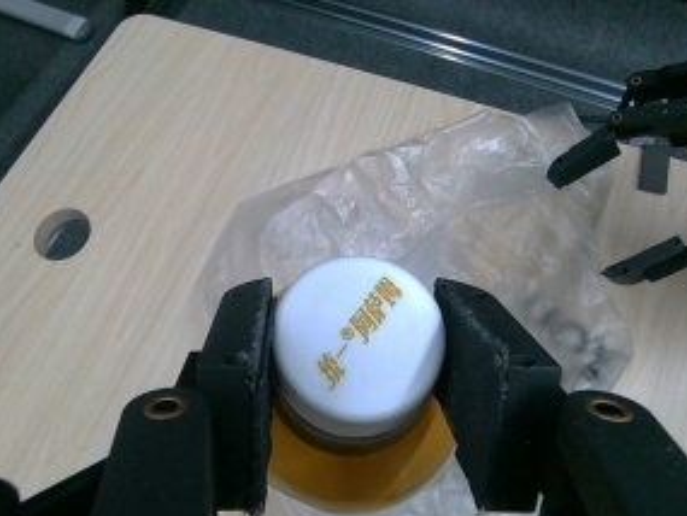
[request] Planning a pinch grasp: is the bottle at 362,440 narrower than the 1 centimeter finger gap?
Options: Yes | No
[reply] No
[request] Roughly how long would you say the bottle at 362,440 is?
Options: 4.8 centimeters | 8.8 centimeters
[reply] 4.8 centimeters
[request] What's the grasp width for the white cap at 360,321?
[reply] 2.9 centimeters
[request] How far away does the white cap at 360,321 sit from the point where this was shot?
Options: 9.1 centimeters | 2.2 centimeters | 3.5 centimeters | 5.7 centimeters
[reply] 9.1 centimeters
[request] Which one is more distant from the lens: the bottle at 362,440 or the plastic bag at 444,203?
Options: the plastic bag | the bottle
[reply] the plastic bag
